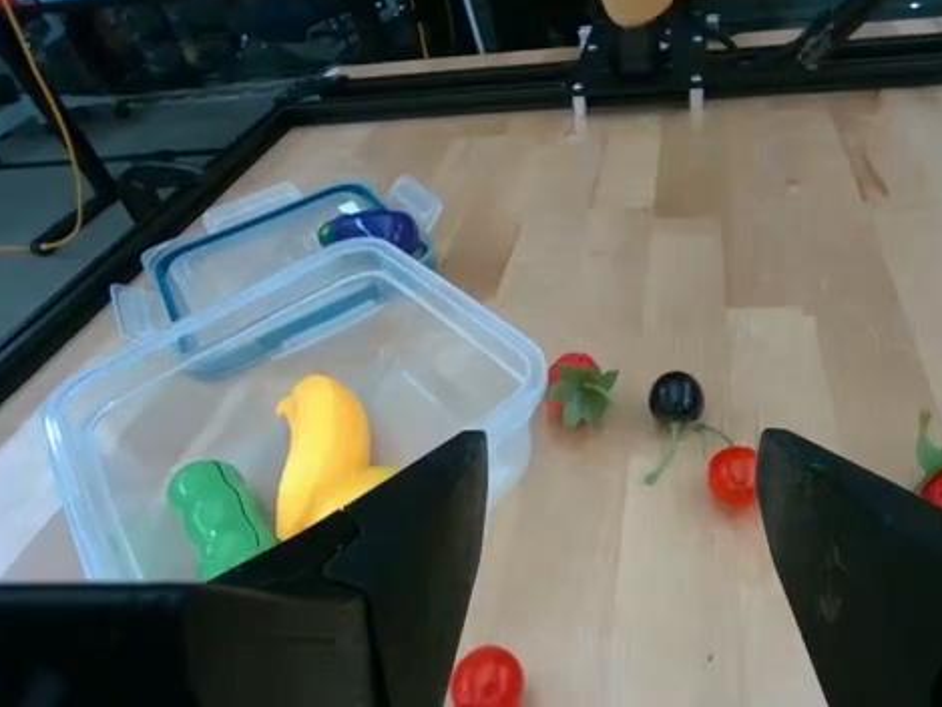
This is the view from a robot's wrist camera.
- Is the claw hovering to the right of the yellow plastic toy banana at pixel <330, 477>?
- yes
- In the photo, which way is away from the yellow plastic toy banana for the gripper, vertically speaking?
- up
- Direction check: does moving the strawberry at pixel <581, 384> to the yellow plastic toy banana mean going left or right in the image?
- left
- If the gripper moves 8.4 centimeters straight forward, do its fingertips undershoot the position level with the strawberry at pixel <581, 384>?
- yes
